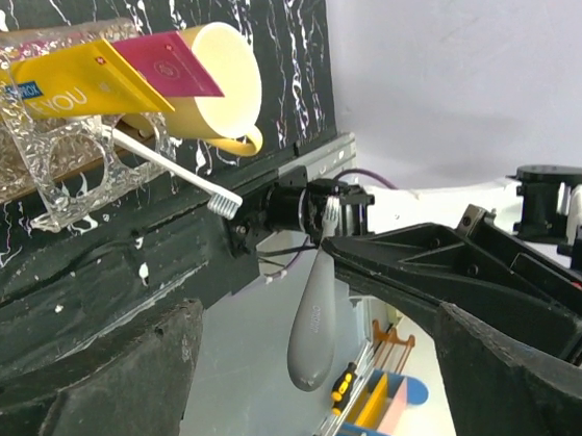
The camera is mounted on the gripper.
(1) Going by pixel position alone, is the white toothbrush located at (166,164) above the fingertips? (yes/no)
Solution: yes
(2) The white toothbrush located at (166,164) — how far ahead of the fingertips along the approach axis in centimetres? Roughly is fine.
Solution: about 16 cm
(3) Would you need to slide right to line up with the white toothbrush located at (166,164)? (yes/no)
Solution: no
